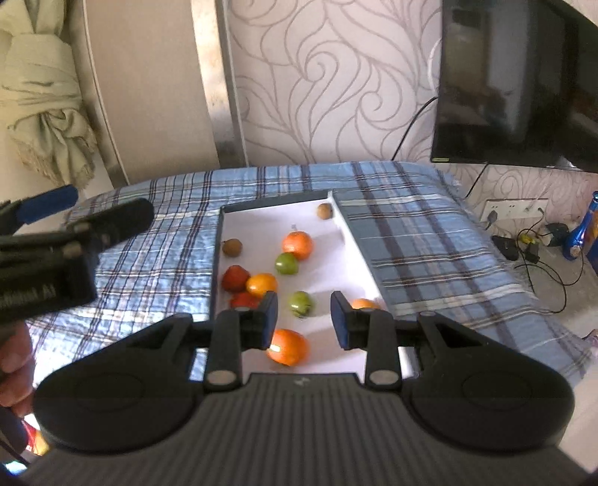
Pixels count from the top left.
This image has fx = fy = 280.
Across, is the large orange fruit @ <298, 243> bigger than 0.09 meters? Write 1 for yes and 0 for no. 0
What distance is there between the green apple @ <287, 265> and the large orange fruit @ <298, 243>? The distance is about 0.03 meters.
